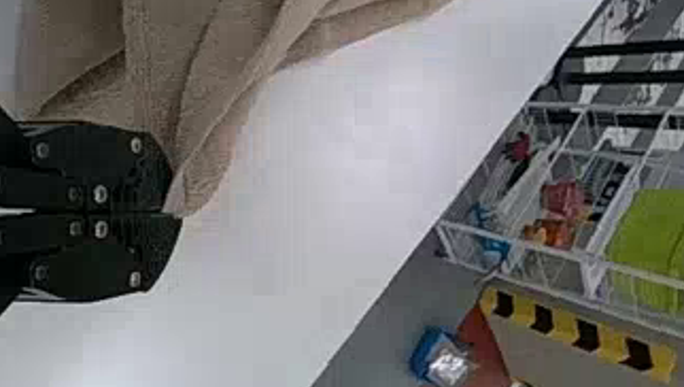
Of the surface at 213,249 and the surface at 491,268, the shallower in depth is the surface at 213,249.
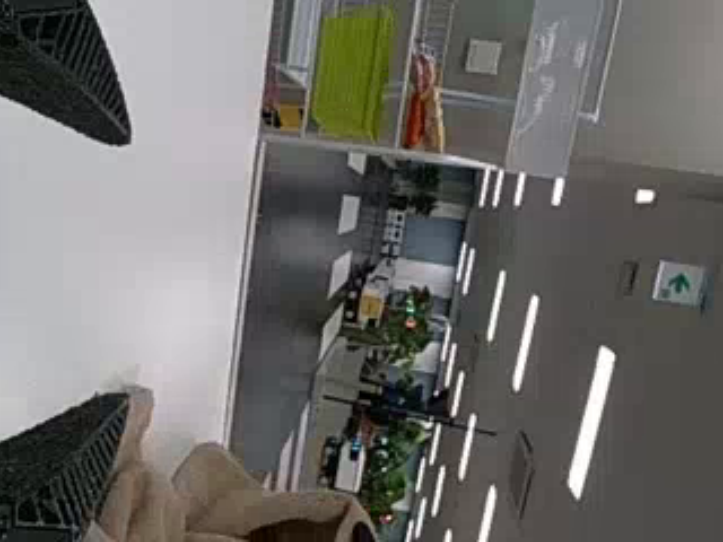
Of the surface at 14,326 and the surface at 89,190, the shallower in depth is the surface at 14,326.
